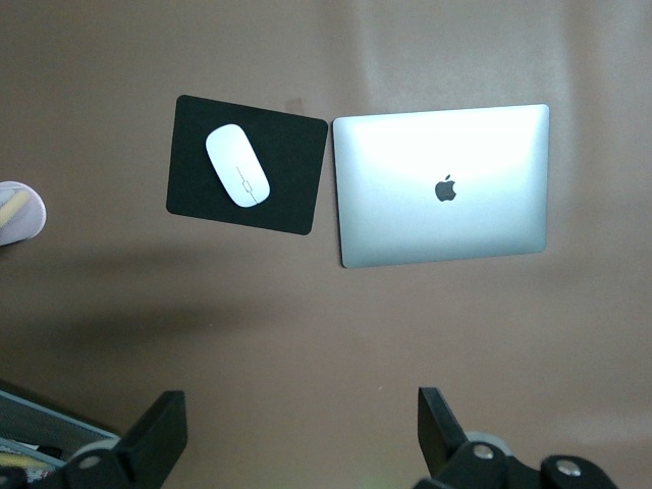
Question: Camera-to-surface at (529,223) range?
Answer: 22.6 inches.

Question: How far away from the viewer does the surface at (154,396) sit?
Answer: 23.8 inches.

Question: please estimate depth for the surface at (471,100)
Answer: 21.3 inches.

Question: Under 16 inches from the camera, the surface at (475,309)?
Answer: Nope.

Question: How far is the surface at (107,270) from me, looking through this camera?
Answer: 22.2 inches.

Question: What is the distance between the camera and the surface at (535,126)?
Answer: 21.5 inches.

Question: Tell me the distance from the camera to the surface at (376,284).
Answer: 23.0 inches.

